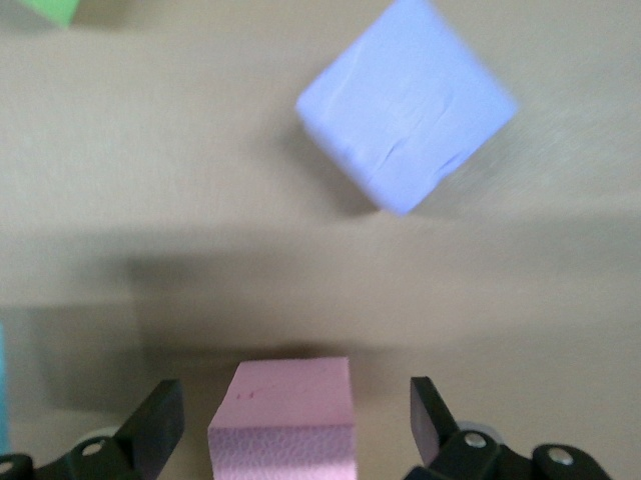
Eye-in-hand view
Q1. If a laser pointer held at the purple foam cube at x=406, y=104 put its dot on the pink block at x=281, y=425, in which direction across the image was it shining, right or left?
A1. left

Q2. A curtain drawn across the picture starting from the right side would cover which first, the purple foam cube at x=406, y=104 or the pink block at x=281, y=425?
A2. the purple foam cube

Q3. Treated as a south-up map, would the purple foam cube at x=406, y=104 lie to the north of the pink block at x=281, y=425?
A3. no

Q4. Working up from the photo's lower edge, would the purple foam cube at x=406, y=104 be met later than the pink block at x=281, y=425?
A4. yes

